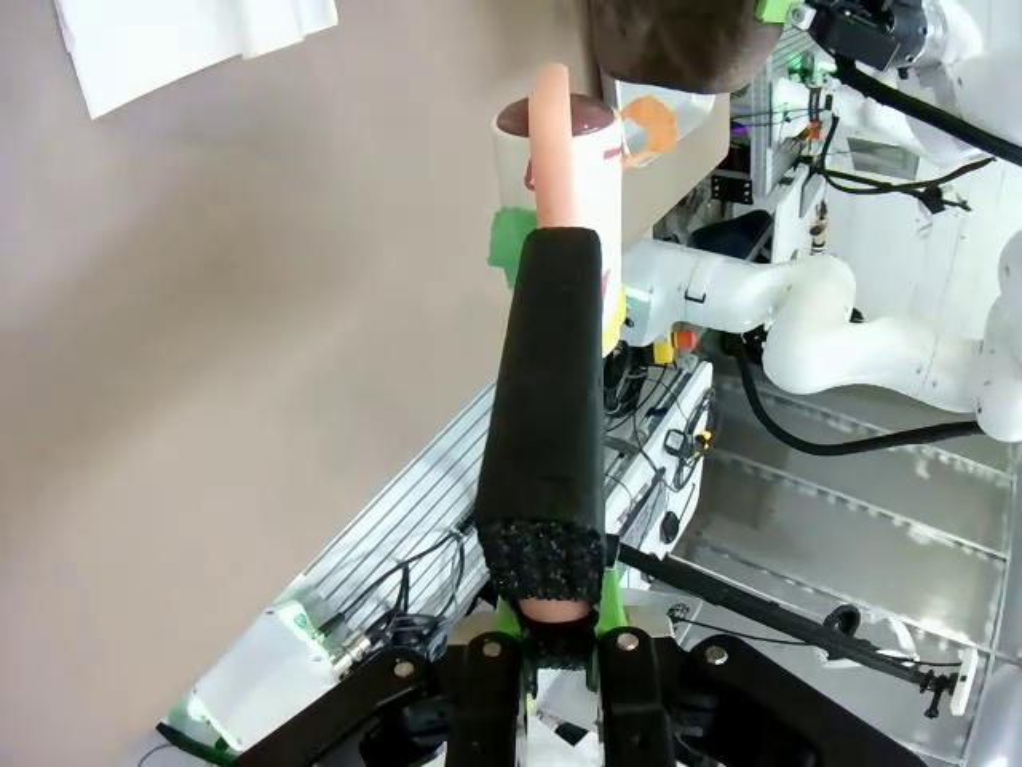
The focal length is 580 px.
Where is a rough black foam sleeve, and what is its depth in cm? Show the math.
Pixel: (540, 478)
Edges: (492, 416), (602, 416)
Apparent size = 602 - 492 = 110 px
Real size ≈ 1.8 cm
Depth = focal length · real size / apparent size = 580 · 1.8 / 110 = 9.5 cm
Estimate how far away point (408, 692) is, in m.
0.09
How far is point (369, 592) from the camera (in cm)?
68.5
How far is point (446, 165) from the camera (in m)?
0.40
